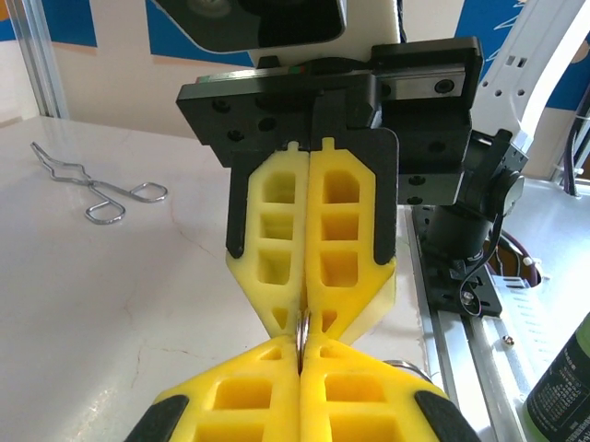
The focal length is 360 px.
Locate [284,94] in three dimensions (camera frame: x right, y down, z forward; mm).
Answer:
(-4, -41, 117)

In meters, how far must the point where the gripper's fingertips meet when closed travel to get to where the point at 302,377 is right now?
0.023

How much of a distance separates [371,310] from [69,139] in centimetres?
67.7

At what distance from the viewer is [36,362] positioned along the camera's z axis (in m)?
0.266

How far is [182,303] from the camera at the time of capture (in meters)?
0.328

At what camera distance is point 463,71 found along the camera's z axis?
0.113m

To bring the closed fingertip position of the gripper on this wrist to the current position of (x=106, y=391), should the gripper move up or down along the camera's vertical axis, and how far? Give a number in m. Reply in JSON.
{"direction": "down", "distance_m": 0.086}

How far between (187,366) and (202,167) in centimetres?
36.1

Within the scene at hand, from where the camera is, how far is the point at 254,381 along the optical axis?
72mm

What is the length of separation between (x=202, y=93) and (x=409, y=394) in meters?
0.109

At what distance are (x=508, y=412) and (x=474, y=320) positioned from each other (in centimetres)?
8.9

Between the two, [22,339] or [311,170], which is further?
[22,339]

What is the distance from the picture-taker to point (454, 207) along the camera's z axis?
1.208 ft

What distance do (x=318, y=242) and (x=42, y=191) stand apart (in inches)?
19.58

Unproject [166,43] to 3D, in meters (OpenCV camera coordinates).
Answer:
(-0.241, -0.331, 0.672)

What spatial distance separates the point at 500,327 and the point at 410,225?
17.3 centimetres

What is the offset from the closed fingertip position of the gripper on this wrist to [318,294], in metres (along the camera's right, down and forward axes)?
(0.005, -0.014, 0.007)

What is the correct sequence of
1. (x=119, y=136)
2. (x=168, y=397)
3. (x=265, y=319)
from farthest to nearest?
(x=119, y=136), (x=265, y=319), (x=168, y=397)

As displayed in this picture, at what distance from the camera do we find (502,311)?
1.167 feet

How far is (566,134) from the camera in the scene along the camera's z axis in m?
0.622

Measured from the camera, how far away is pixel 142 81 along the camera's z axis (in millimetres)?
716

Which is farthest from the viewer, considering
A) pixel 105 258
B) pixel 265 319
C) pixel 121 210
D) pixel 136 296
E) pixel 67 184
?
pixel 67 184

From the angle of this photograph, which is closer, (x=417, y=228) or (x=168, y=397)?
(x=168, y=397)

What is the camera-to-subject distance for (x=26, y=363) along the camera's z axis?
0.869 ft

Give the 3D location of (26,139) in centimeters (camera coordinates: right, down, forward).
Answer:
(-45.0, -13.5, 59.9)

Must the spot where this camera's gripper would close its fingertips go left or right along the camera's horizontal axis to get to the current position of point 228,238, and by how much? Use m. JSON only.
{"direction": "left", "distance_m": 0.022}

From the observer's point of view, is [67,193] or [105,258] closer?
[105,258]
